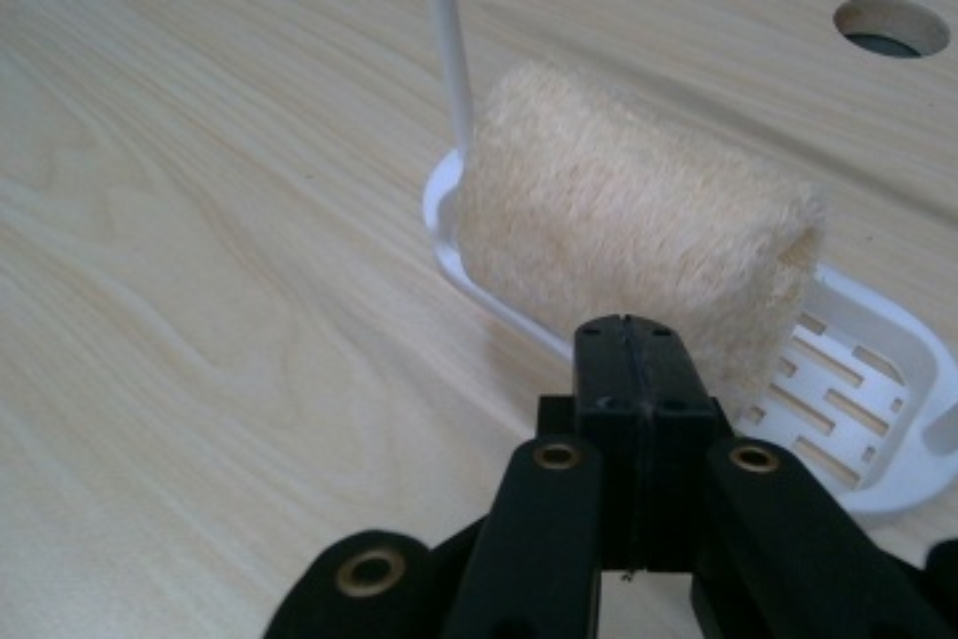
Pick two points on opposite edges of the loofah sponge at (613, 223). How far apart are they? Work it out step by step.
Actual size ≈ 8.6 cm
Opposite edges: (469, 153), (797, 312)
Size in pixels = √((797 - 469)² + (312 - 153)²) = 365 px
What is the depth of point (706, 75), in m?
0.235
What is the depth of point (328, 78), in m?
0.239
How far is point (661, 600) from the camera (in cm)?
12.8
